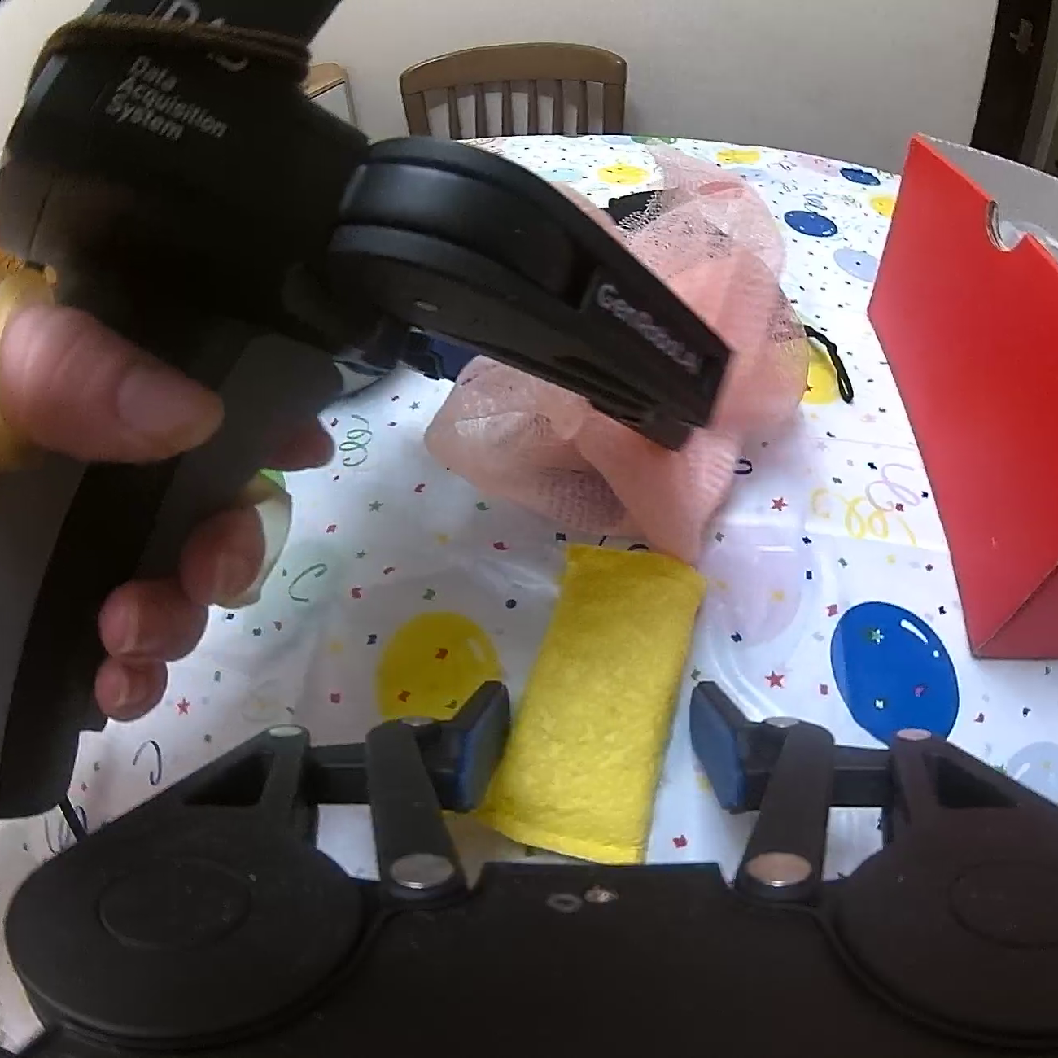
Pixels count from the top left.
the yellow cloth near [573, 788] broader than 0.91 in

Yep.

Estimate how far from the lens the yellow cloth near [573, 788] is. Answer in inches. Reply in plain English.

Judging by eye, the yellow cloth near [573, 788] is 5.5 in from the camera.

